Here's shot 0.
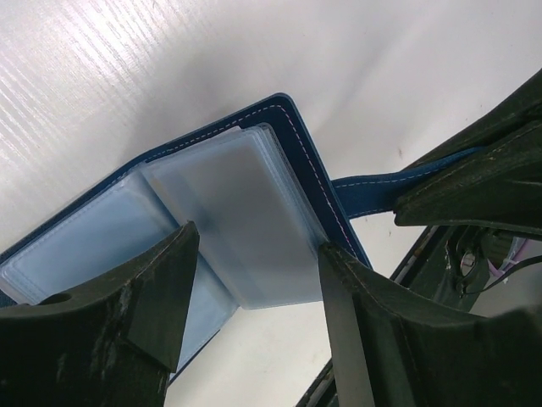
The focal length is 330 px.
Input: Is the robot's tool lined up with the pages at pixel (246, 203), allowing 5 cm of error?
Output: yes
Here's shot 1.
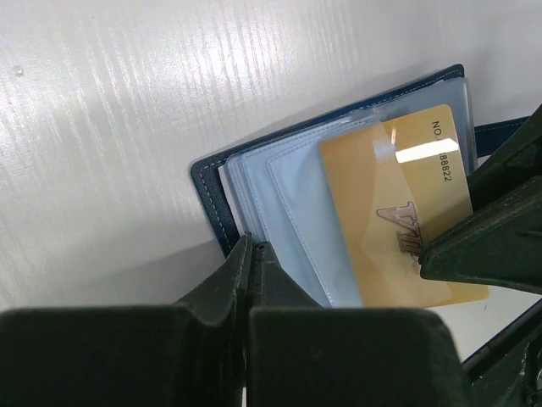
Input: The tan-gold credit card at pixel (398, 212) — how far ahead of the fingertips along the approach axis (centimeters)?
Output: 0.6 cm
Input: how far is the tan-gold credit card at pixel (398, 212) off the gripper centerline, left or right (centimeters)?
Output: right: 5.9 cm
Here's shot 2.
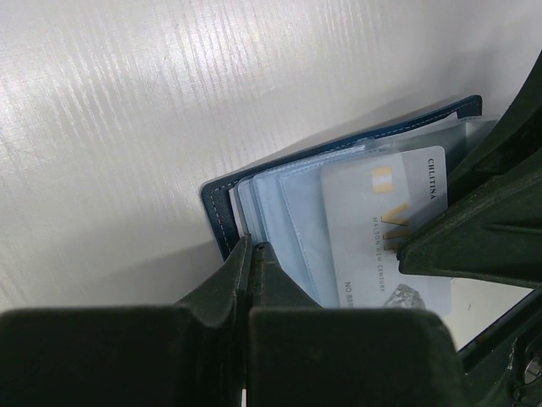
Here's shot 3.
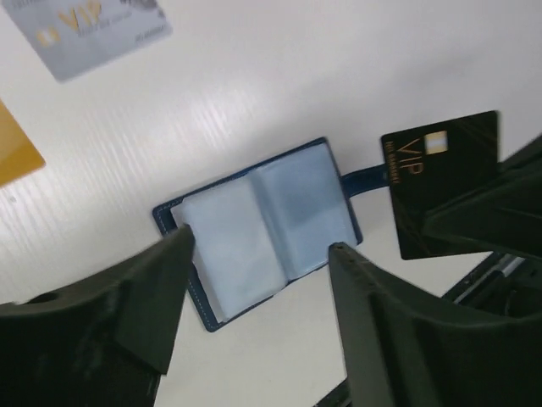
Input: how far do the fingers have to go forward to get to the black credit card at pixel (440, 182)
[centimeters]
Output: 4.0 cm
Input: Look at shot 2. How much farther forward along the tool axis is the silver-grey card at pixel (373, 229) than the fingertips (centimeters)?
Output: 0.7 cm
